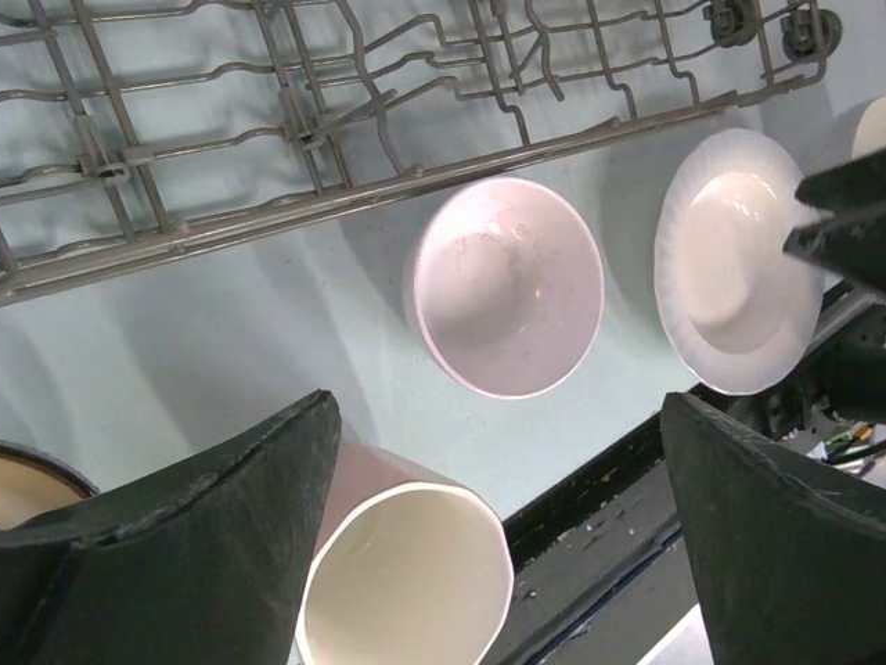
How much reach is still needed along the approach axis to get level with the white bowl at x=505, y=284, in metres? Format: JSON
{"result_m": 0.160}
